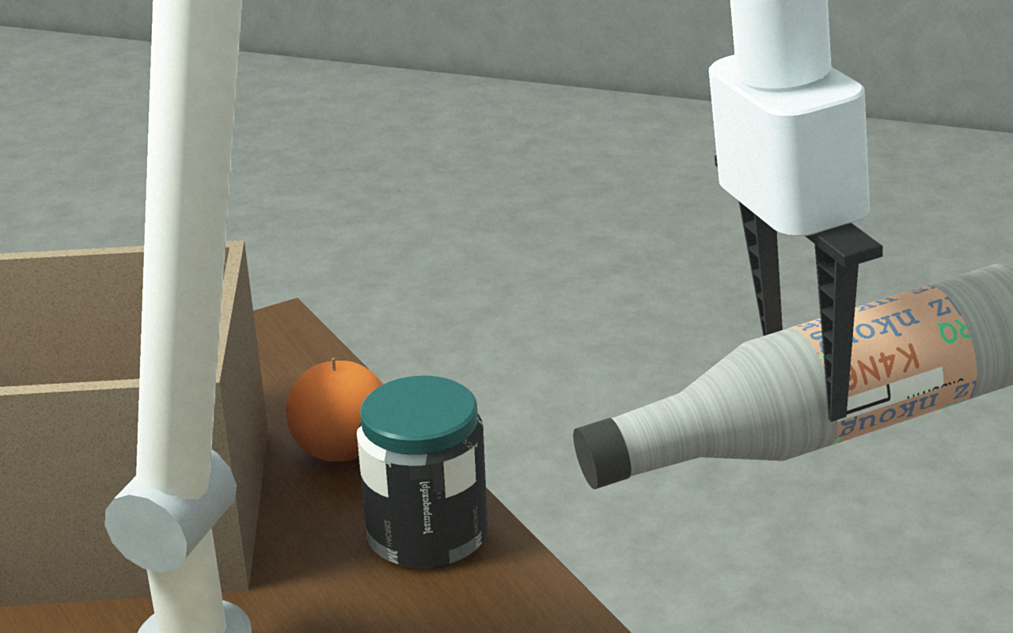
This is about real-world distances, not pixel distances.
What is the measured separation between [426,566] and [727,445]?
0.413 meters

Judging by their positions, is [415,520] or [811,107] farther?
[415,520]

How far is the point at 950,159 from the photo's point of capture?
381.8 cm

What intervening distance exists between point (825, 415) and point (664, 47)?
347.8 cm

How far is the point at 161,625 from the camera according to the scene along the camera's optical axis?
100.7cm

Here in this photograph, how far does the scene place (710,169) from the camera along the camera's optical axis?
12.500 ft

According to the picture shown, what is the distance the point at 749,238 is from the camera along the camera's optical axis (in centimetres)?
78.9

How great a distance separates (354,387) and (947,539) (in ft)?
5.300

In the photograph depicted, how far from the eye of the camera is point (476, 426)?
1.106 meters

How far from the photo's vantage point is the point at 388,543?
3.682ft

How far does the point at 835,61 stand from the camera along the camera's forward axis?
4.007m

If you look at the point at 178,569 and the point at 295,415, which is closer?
the point at 178,569

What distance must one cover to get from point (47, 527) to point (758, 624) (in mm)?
1530

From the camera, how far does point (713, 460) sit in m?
2.781

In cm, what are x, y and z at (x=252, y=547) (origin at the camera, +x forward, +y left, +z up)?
(114.7, 18.0, -16.4)

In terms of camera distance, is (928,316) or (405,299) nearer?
(928,316)

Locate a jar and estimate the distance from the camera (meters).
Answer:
(423,471), 1.083 meters

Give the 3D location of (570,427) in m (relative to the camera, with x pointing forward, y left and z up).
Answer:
(2.884, -0.115, -0.198)
